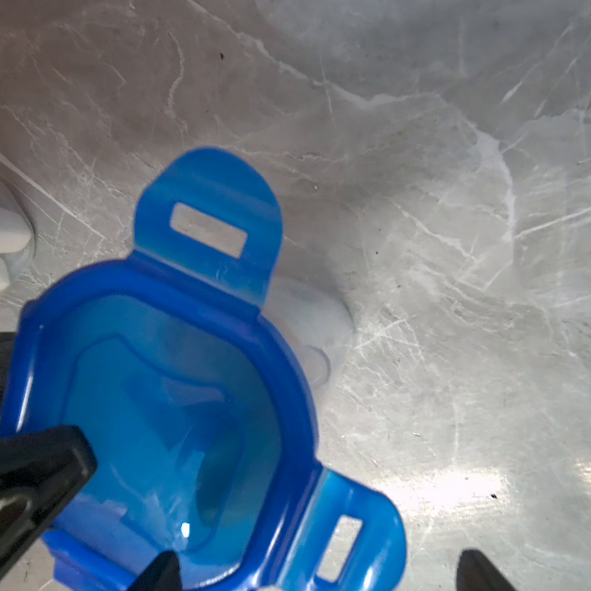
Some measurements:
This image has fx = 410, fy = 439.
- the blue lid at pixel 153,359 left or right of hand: Left
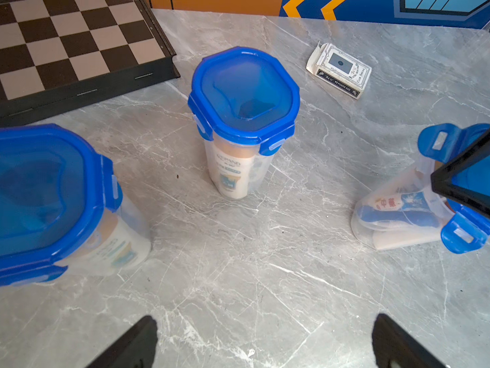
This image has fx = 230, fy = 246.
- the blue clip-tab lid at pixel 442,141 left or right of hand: Right
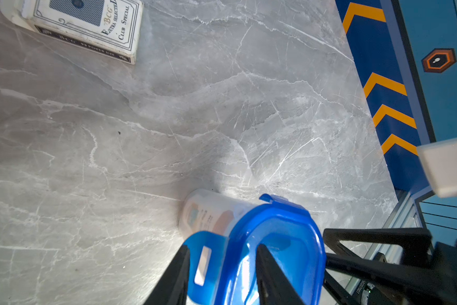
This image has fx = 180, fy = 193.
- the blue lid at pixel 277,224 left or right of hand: Right
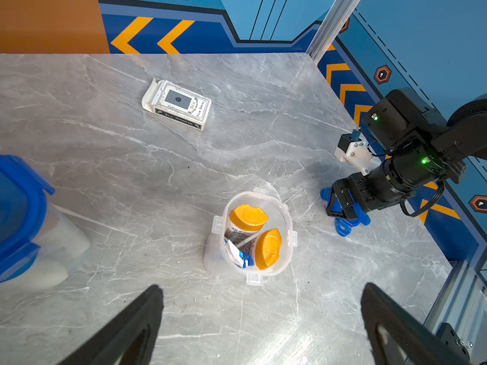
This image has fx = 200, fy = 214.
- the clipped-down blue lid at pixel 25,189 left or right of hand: Left
